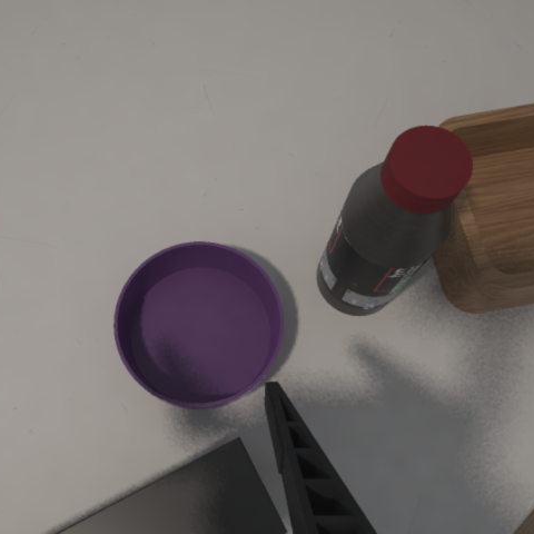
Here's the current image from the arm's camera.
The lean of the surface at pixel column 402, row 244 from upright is 20°.
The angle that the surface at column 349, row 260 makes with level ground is 90°.
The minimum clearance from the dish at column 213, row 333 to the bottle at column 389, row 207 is 2.9cm.
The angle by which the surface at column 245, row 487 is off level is 0°.
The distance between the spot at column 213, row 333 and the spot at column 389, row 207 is 13.2cm.
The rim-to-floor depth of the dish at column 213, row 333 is 2.8cm.
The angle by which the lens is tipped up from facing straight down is 20°.
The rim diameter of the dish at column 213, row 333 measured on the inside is 8.2cm.
